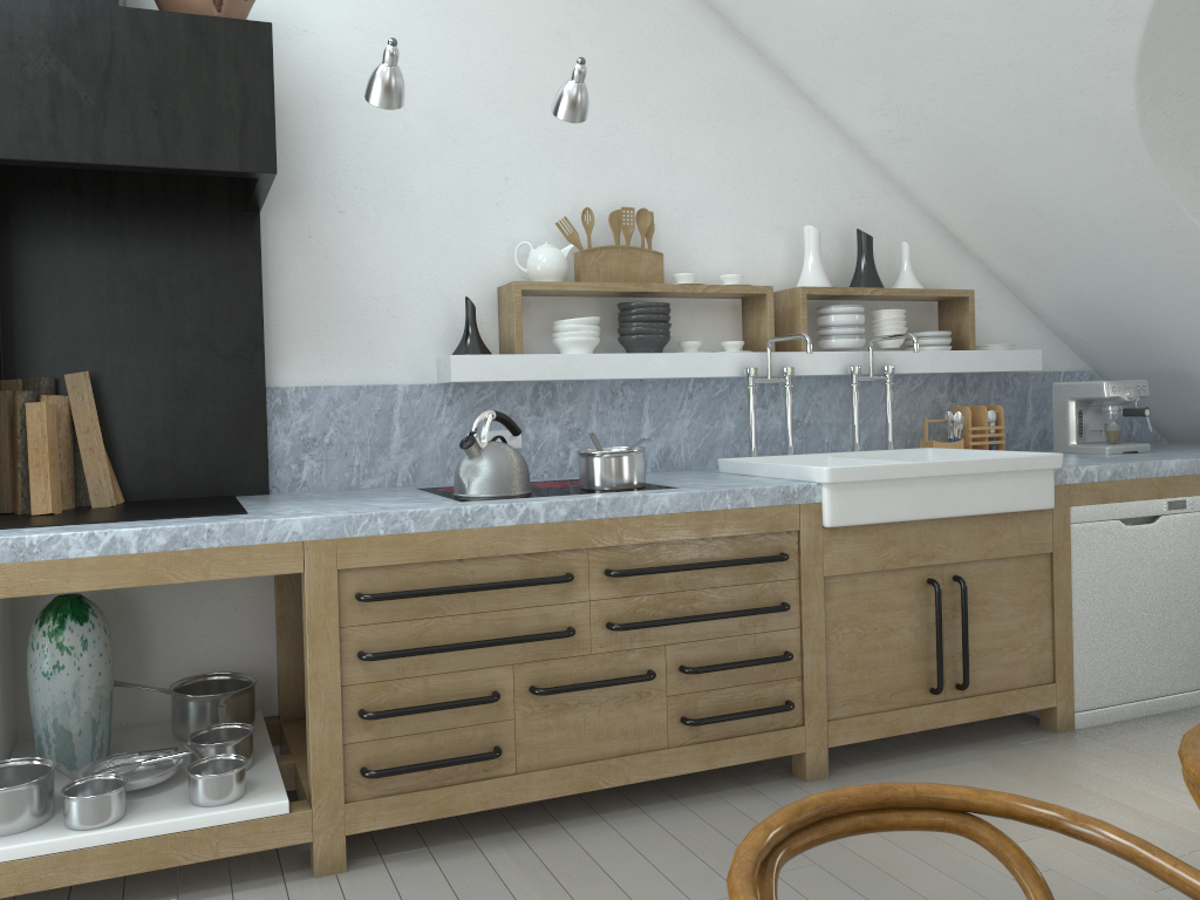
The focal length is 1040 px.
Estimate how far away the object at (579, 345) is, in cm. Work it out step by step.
Endpoints: (552, 341), (599, 343)
True size ≈ 17.7 cm
Size in pixels = √((599 − 552)² + (343 − 341)²) = 47 px
Depth = focal length × true size / size in pixels = 1040 × 17.7 / 47 = 391.7 cm
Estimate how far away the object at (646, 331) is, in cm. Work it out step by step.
Endpoints: (617, 330), (669, 332)
True size ≈ 20.4 cm
Size in pixels = √((669 − 617)² + (332 − 330)²) = 52 px
Depth = focal length × true size / size in pixels = 1040 × 20.4 / 52 = 408.0 cm
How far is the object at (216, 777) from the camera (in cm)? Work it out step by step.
Endpoints: (187, 780), (245, 780)
True size ≈ 15.6 cm
Size in pixels = 245 − 187 = 58 px
Depth = focal length × true size / size in pixels = 1040 × 15.6 / 58 = 279.7 cm
